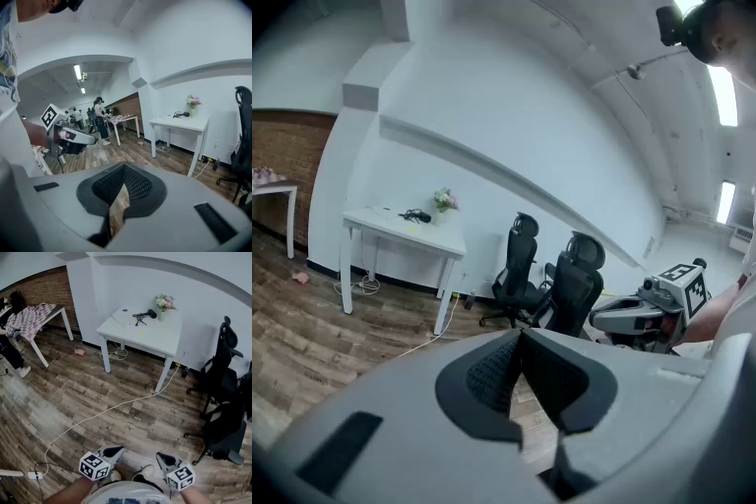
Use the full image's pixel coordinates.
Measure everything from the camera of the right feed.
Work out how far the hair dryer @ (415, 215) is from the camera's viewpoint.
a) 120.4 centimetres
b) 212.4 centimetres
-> a)
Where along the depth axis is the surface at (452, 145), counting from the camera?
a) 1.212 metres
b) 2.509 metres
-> a)
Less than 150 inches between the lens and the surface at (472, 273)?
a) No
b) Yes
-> b)
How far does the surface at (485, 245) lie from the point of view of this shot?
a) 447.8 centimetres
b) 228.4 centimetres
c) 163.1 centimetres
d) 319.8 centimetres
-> c)
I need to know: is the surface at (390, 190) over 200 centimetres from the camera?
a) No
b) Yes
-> a)
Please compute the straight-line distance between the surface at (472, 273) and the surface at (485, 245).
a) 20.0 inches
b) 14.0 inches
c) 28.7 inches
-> b)
